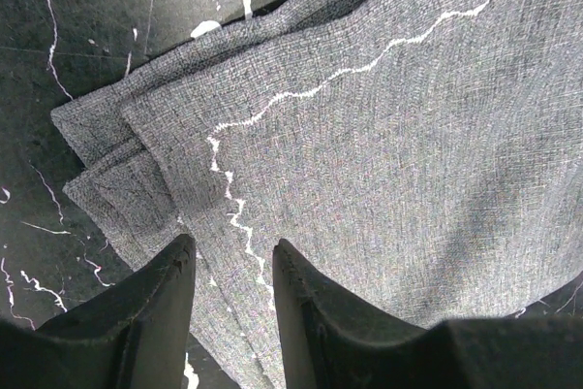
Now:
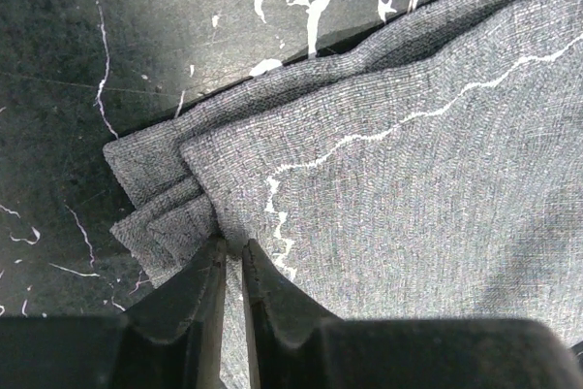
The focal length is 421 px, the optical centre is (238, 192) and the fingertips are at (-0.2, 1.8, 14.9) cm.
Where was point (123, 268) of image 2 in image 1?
[92, 225]
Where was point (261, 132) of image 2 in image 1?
[194, 92]
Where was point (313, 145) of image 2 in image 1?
[246, 103]
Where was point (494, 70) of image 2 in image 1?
[417, 26]
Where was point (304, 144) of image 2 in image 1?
[237, 102]
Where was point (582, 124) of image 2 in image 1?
[515, 76]
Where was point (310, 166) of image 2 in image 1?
[246, 124]
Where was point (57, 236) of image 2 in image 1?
[26, 195]
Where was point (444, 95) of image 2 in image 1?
[367, 51]
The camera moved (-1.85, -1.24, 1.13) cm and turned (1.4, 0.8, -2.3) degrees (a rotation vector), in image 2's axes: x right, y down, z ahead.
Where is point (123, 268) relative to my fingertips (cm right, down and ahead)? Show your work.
In image 1: (92, 225)
Lens distortion: small
With the camera's turn undone = (92, 225) rotated by (-1.4, -0.8, 2.3) degrees = (84, 230)
Disparity in x = 84 - 123 = -39 px
Pixels from centre = 84 - 238 = -154 px
Depth = (focal length × move right - pixels from centre × move ahead) / disparity = (421 × (-1.85) - (-154) × 1.13) / (-39) = (-778.85 - (-174.02)) / (-39) = -604.83 / (-39) = 15.5 cm
Right of the camera = (x - centre x) × depth / focal length = (123 - 238) × 15.5 / 421 = -4.2 cm
Down from the camera = (y - centre y) × depth / focal length = (268 - 192) × 15.5 / 421 = 2.8 cm
From the fingertips = (right, down, depth) - fingertips = (-4.2, 2.8, 15.5) - (-0.2, 1.8, 14.9) = (-4.0, 1.0, 0.6) cm
Between the fingers? maybe
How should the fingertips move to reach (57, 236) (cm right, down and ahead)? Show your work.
In image 1: (26, 195)
Lens distortion: small
With the camera's turn undone = (26, 195) rotated by (-1.4, -0.8, 2.3) degrees = (18, 197)
Disparity in x = 18 - 57 = -39 px
Pixels from centre = 18 - 238 = -220 px
Depth = (focal length × move right - pixels from centre × move ahead) / disparity = (421 × (-1.85) - (-220) × 1.13) / (-39) = (-778.85 - (-248.6)) / (-39) = -530.25 / (-39) = 13.6 cm
Right of the camera = (x - centre x) × depth / focal length = (57 - 238) × 13.6 / 421 = -5.8 cm
Down from the camera = (y - centre y) × depth / focal length = (236 - 192) × 13.6 / 421 = 1.4 cm
From the fingertips = (right, down, depth) - fingertips = (-5.8, 1.4, 13.6) - (-0.2, 1.8, 14.9) = (-5.6, -0.4, -1.3) cm
Between the fingers? no
